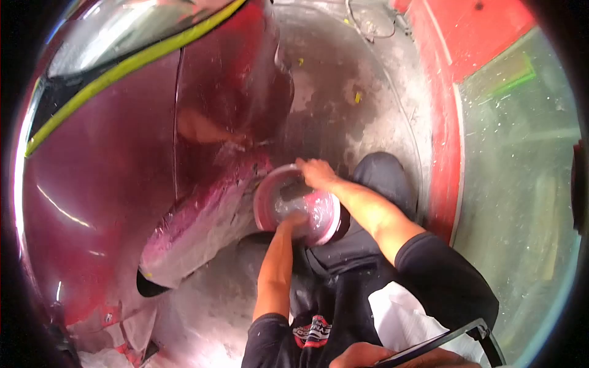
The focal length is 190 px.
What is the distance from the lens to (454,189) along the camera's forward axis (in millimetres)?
494

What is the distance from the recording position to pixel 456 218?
0.46 metres

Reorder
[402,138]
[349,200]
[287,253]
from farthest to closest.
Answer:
[402,138] → [287,253] → [349,200]

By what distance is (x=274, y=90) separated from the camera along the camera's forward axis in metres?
0.46

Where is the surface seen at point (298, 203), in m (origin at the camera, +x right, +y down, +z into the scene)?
(-0.004, 0.053, 0.655)

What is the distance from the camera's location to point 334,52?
77.6 cm

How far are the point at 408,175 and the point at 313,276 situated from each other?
22.41 inches

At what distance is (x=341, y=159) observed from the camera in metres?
0.76

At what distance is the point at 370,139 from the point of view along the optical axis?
0.74 m

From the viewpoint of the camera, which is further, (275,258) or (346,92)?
(346,92)

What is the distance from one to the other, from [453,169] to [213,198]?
30.15 inches

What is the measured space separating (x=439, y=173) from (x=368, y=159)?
1.324ft

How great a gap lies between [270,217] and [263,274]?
285mm

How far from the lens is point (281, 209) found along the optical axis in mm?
665

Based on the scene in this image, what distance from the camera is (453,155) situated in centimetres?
50.7

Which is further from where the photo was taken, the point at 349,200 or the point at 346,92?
the point at 346,92

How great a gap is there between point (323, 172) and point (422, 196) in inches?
20.09

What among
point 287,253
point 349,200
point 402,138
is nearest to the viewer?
point 349,200

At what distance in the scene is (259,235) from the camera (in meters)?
0.57

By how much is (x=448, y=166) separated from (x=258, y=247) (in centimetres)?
72.5

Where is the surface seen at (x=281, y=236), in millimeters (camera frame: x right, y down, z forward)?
(-49, 135, 510)

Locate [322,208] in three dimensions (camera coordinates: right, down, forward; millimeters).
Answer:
(79, 71, 637)

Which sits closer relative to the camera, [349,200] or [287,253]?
[349,200]
